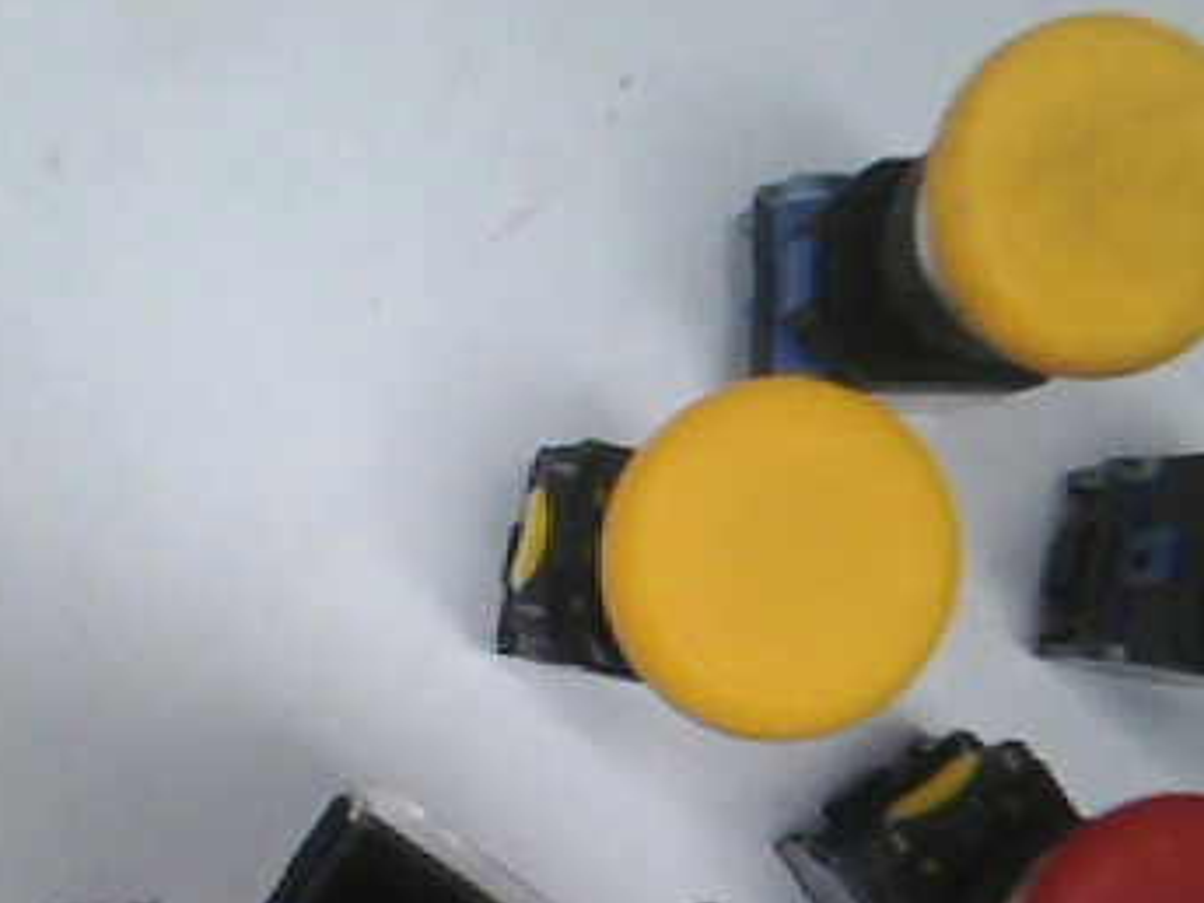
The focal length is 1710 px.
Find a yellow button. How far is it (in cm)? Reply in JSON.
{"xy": [785, 526], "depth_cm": 18.2}
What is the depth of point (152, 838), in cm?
24.7
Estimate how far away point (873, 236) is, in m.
0.217
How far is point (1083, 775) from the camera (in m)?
0.264
